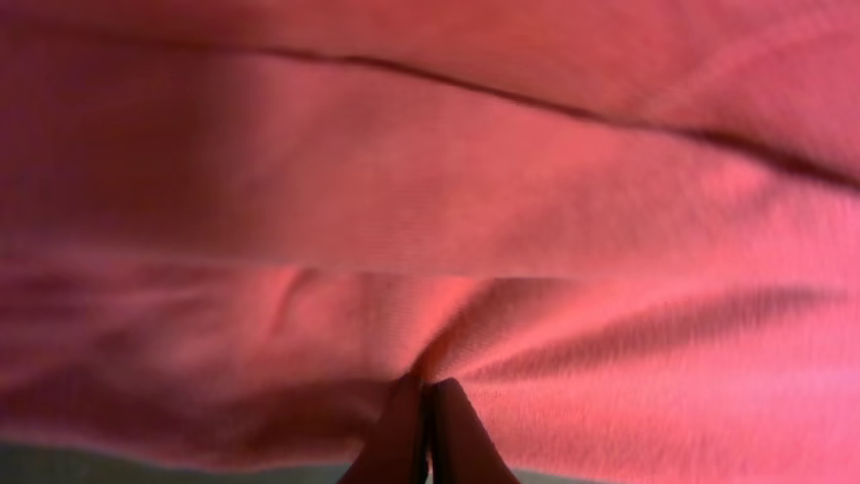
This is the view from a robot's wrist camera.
in the cam frame, jaws up or down toward the red fabric @ (547, 222)
up

How far left/right must the TCP travel to sit in line with the red fabric @ (547, 222)? (in cm)
2.5 cm right

How far does the hand need to go straight ahead to be even with the red fabric @ (547, 222)? (in cm)
1.0 cm

